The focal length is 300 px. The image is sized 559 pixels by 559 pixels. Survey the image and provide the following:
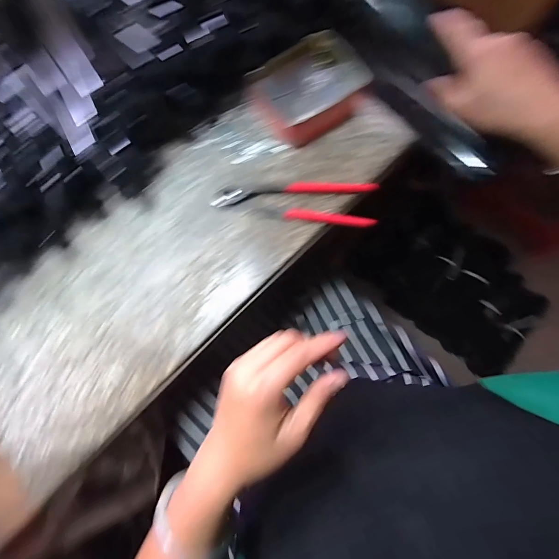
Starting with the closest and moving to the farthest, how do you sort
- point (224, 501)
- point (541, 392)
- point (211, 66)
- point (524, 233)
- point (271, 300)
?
point (224, 501)
point (541, 392)
point (211, 66)
point (271, 300)
point (524, 233)

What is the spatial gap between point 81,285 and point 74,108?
213mm

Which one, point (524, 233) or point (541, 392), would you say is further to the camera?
point (524, 233)

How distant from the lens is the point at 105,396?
35.9cm

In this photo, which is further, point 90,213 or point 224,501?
point 90,213

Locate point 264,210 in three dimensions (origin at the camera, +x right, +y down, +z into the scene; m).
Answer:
(-0.020, -0.089, 0.388)

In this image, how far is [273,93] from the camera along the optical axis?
402mm

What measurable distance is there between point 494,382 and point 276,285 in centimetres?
34.4

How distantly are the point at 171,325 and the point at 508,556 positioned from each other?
0.338 meters

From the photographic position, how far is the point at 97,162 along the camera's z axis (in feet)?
1.124

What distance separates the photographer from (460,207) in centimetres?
102.5

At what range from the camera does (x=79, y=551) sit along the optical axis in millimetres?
960

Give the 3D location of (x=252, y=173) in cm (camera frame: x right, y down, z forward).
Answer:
(-3.6, -14.0, 39.4)

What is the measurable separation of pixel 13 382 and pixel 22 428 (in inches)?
2.14

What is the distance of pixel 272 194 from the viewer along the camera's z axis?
1.287 ft

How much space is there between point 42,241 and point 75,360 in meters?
0.153

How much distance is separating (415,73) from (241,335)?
48.5 cm

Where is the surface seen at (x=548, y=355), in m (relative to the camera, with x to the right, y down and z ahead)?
(0.957, 0.268, 1.131)

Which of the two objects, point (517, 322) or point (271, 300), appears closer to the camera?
point (271, 300)

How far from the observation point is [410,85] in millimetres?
398

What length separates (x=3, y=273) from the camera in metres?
0.375

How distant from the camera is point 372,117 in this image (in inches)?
16.41

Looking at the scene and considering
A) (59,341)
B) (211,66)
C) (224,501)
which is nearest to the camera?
(224,501)
